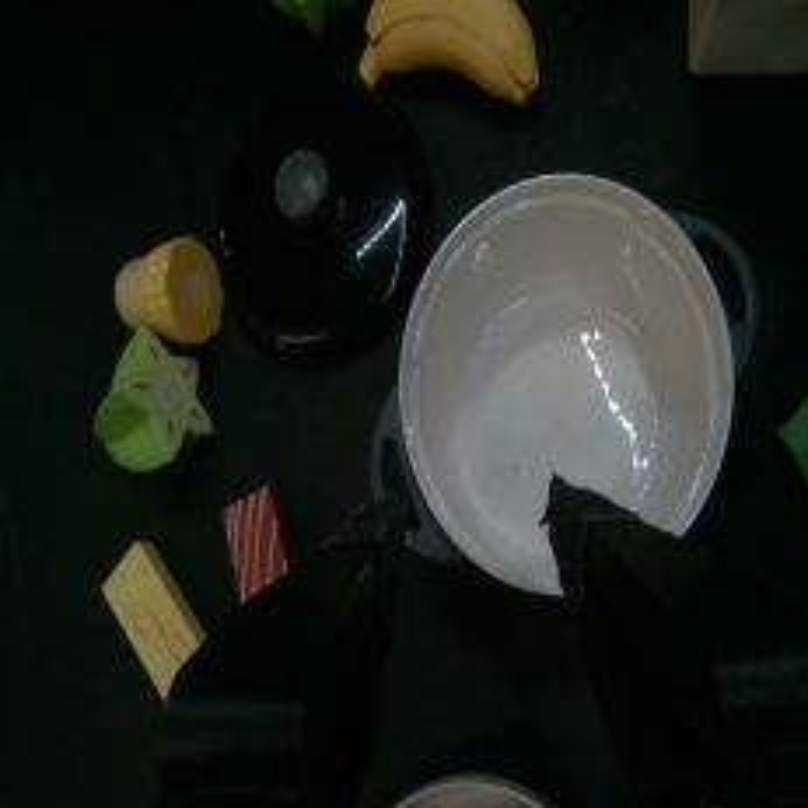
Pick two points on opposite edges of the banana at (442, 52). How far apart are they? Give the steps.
Real size ≈ 8.9 cm
Edge pixels: (365, 52), (536, 52)
Apparent size = 536 - 365 = 171 px
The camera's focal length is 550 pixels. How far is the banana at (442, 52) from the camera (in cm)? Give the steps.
Distance from the camera = focal length · real size / apparent size = 550 · 8.9 / 171 = 28.6 cm
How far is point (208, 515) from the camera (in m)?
0.274
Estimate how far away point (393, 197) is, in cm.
26.7
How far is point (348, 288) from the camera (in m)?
0.263
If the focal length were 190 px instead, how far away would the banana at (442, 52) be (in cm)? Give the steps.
Distance from the camera = focal length · real size / apparent size = 190 · 8.9 / 171 = 9.9 cm
